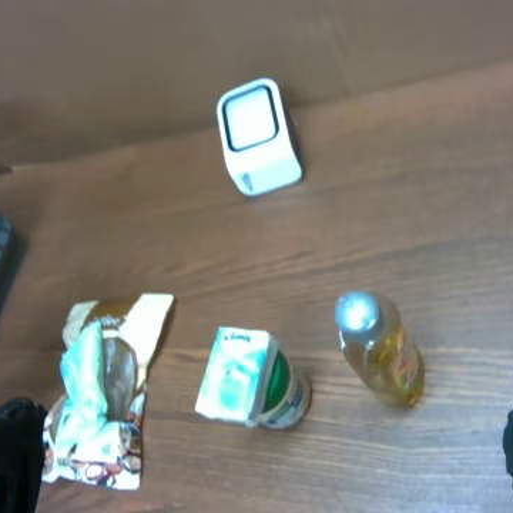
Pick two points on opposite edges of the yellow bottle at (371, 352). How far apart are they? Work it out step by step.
True size ≈ 4.7 cm
Endpoints: (350, 364), (405, 335)
Size in pixels = √((405 - 350)² + (364 - 335)²) = 62 px
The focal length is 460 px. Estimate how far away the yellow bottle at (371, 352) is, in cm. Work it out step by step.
Distance = focal length · true size / size in pixels = 460 · 4.7 / 62 = 34.9 cm
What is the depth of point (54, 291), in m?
0.693
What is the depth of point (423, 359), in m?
0.434
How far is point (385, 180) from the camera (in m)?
0.557
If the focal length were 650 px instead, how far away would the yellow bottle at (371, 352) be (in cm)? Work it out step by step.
Distance = focal length · true size / size in pixels = 650 · 4.7 / 62 = 49.3 cm
